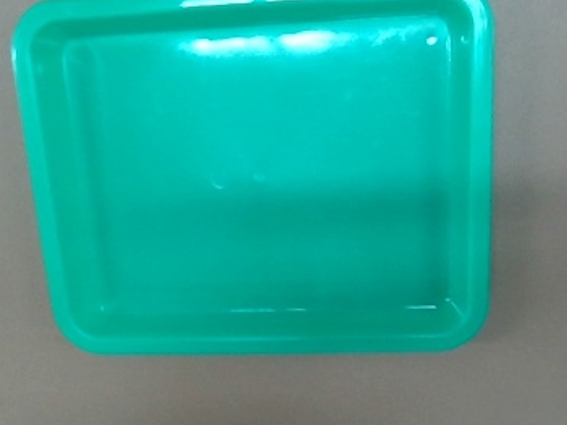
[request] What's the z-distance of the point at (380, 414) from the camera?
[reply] About 50.3 cm from the camera.
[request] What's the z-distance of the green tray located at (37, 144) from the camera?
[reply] About 46.3 cm from the camera.
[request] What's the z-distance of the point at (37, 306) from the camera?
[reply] About 52.2 cm from the camera.
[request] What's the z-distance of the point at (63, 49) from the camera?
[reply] About 47.2 cm from the camera.
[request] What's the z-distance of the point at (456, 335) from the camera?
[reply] About 45.1 cm from the camera.
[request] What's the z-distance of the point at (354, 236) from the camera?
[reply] About 47.7 cm from the camera.
